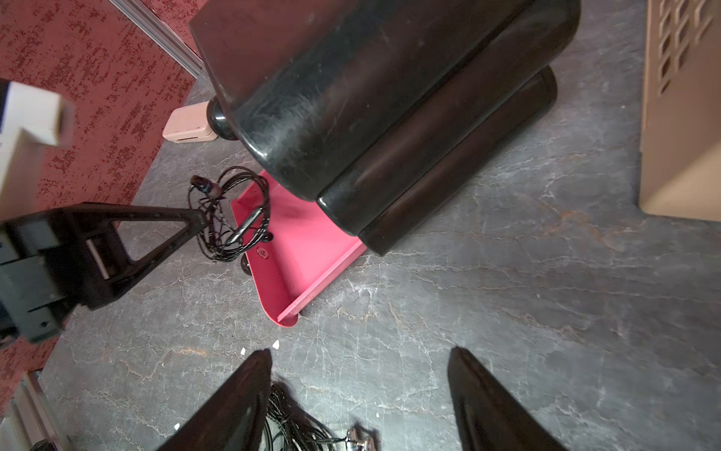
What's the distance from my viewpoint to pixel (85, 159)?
0.536 metres
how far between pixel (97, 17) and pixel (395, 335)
0.813 metres
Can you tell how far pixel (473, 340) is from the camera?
0.203 metres
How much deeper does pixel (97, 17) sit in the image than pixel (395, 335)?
0.297 metres
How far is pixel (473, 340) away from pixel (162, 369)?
0.391 metres
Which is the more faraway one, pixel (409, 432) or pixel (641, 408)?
pixel (409, 432)
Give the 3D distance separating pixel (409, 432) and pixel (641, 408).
0.148 metres
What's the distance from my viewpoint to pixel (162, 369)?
0.339 metres
